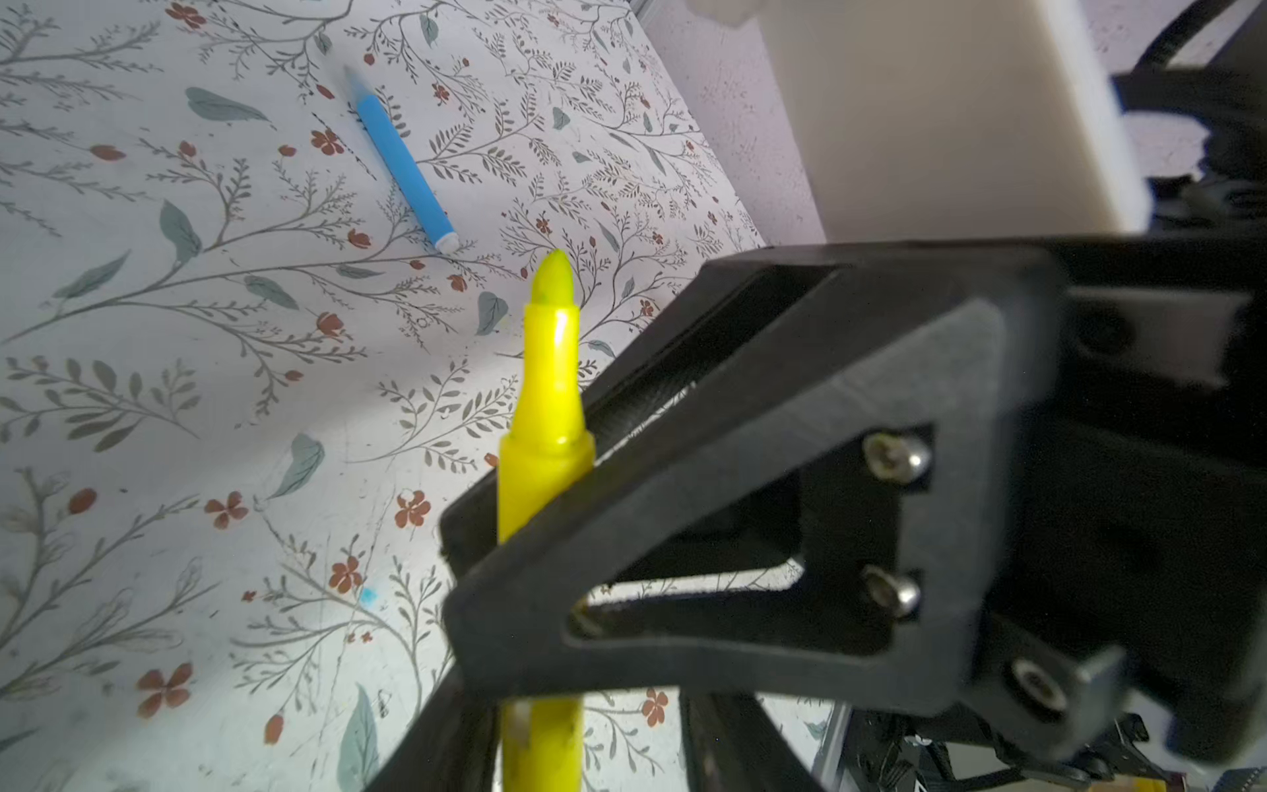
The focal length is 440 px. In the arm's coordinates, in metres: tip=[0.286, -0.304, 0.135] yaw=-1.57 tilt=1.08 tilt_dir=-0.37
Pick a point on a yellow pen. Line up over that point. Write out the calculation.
Yellow pen: pixel (545, 385)
Going straight down, the gripper lands at: (593, 647)
Offset right in the picture ≈ -0.034 m
Offset up in the picture ≈ 0.032 m
Picture right, in the arm's axes = (cos(yaw), sin(yaw)) = (cos(-1.57), sin(-1.57)) = (0.001, -1.000)
Picture up, in the arm's axes = (-sin(yaw), cos(yaw)) = (1.000, 0.001)
Move = offset right × picture right + offset up × picture up = -0.034 × (0.001, -1.000) + 0.032 × (1.000, 0.001) = (0.032, 0.034) m
New position = tip + move = (0.286, -0.304) + (0.032, 0.034) = (0.318, -0.270) m
Length of the move = √(0.032² + 0.034²) = 0.047 m
Lined up already (within 0.02 m)? 0.047 ≥ 0.02, so no
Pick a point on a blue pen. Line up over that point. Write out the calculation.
Blue pen: pixel (404, 162)
Going straight down, the gripper lands at: (593, 647)
Offset right in the picture ≈ -0.055 m
Offset up in the picture ≈ 0.241 m
Picture right, in the arm's axes = (cos(yaw), sin(yaw)) = (cos(-1.57), sin(-1.57)) = (0.001, -1.000)
Picture up, in the arm's axes = (-sin(yaw), cos(yaw)) = (1.000, 0.001)
Move = offset right × picture right + offset up × picture up = -0.055 × (0.001, -1.000) + 0.241 × (1.000, 0.001) = (0.241, 0.055) m
New position = tip + move = (0.286, -0.304) + (0.241, 0.055) = (0.527, -0.249) m
Length of the move = √(0.241² + 0.055²) = 0.247 m
Lined up already (within 0.02 m)? 0.247 ≥ 0.02, so no
